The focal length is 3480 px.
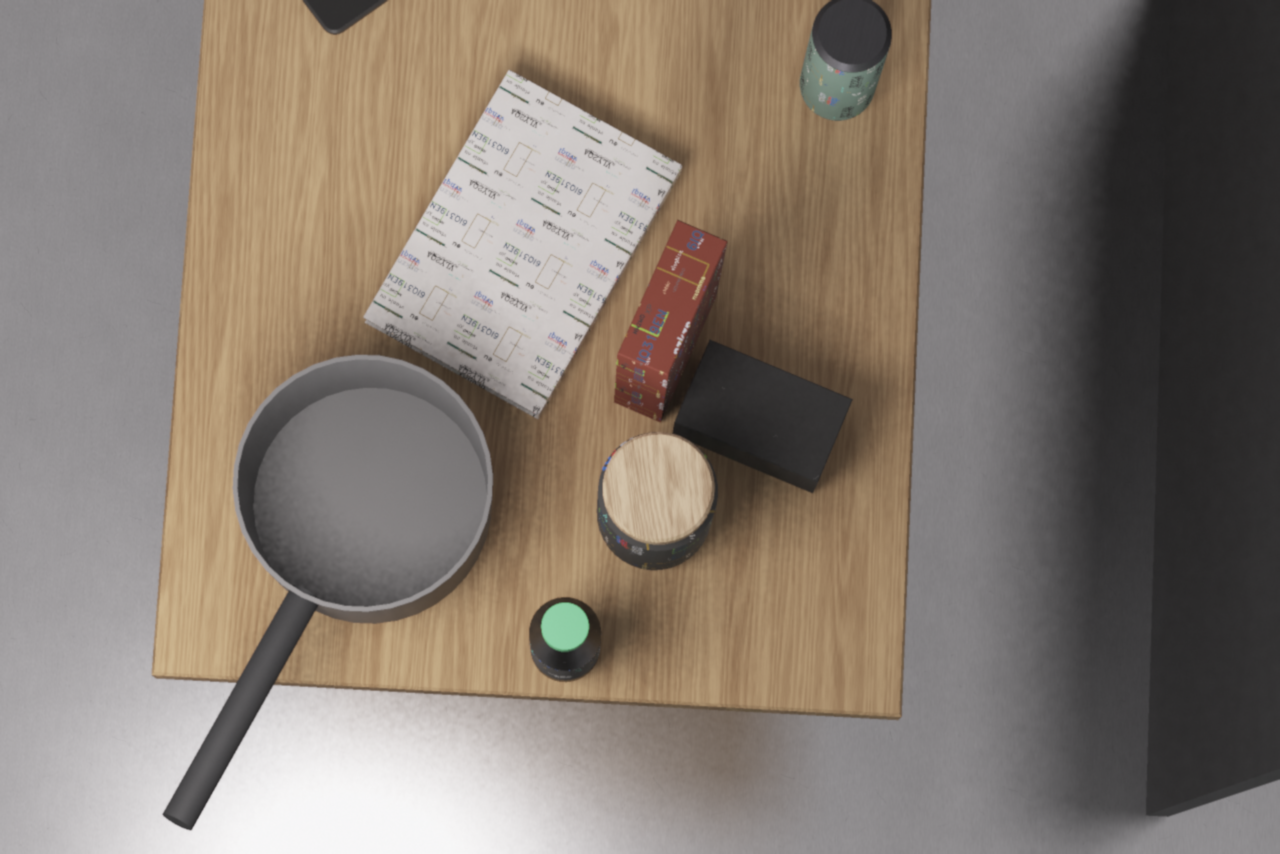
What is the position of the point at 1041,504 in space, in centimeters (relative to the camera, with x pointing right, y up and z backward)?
(35.8, -6.9, -310.4)

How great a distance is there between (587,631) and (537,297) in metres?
0.268

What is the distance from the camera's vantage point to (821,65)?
2.308 meters

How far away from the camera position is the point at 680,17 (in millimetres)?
2431

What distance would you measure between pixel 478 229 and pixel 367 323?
10.0 centimetres

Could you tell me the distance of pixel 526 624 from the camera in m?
2.358

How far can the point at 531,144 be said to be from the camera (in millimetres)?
2395

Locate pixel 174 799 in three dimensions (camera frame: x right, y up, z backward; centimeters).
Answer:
(-29.6, -23.7, -221.4)

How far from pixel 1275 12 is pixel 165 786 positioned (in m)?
1.166

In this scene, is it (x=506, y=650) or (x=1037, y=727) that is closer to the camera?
(x=506, y=650)

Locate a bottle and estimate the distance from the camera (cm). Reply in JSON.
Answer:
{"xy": [565, 639], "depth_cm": 222.6}

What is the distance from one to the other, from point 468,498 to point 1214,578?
0.717 metres

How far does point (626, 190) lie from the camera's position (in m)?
2.391

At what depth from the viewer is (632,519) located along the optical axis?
2.244 metres

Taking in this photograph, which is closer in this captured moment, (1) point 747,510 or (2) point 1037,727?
(1) point 747,510

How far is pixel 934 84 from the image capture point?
3.167 meters

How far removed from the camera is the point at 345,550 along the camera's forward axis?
236.0 centimetres

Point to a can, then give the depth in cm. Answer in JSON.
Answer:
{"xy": [845, 58], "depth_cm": 229.0}

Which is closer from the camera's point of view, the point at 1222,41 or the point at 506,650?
the point at 506,650
